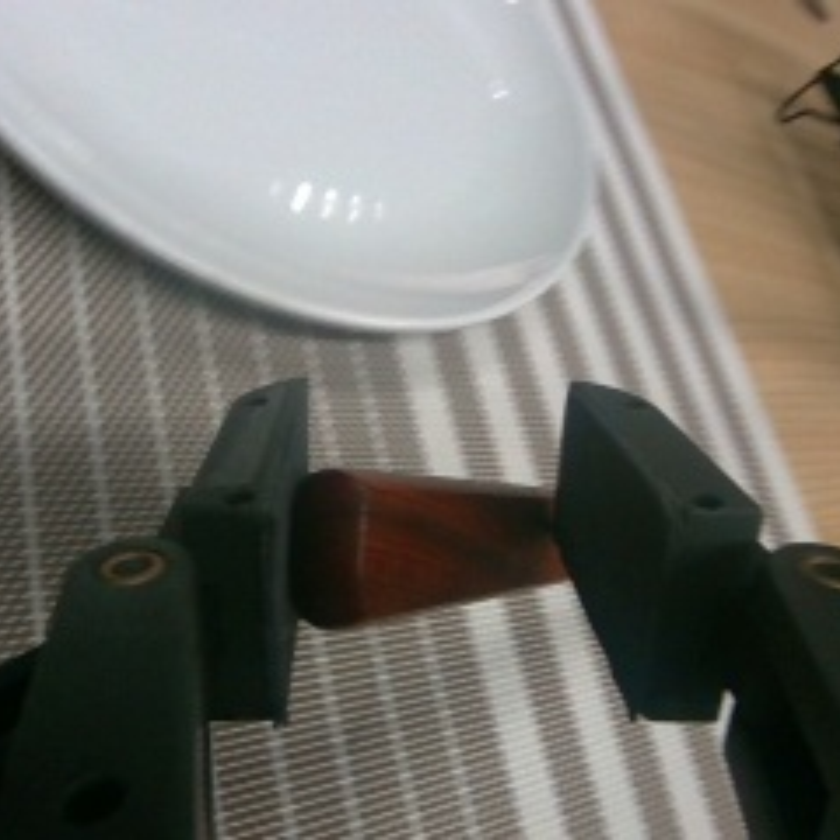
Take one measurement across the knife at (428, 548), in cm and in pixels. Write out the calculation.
Physical size ~ 1.7 cm
Opposite edges: (428, 477), (428, 610)
Size in the image = 610 - 477 = 133 px
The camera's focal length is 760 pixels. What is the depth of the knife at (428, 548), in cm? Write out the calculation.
Depth = focal length * physical size / size in the image = 760 * 1.7 / 133 = 9.7 cm
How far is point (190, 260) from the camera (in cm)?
15.0
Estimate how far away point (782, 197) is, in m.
0.35
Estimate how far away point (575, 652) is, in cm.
18.1
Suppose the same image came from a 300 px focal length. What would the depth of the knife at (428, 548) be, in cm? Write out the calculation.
Depth = focal length * physical size / size in the image = 300 * 1.7 / 133 = 3.8 cm
